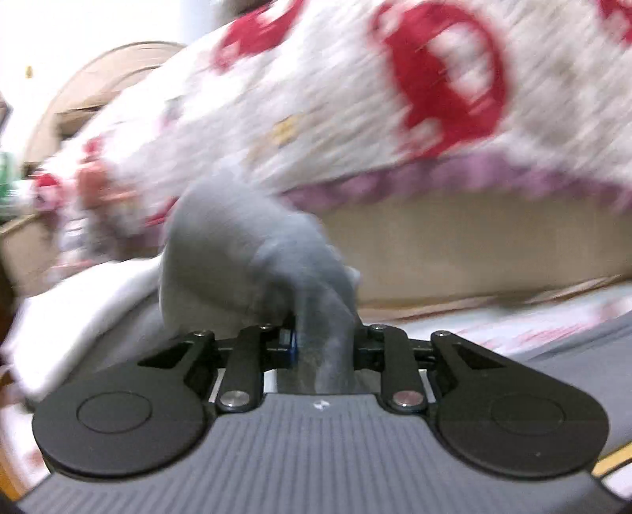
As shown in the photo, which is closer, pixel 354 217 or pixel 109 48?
pixel 354 217

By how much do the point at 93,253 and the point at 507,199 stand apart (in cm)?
92.2

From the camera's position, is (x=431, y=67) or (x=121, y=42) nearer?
(x=431, y=67)

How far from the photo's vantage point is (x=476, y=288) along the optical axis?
0.443 metres

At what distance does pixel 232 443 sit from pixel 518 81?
1.536 feet

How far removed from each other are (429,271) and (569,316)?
11.38 inches

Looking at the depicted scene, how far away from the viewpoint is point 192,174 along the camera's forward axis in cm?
55.3

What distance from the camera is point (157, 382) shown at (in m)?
0.063

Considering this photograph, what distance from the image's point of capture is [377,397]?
0.214ft

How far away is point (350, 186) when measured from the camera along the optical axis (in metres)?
0.443

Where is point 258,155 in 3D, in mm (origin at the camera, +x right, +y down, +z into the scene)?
(-107, -172, 486)

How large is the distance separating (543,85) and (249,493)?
19.22 inches

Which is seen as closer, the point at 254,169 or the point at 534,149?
the point at 534,149

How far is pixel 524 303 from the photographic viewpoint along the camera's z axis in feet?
1.366

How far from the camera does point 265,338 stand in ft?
0.344

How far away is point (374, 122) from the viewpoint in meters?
0.393

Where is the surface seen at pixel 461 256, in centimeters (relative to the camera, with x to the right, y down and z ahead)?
(22.5, 0.3, 43.4)
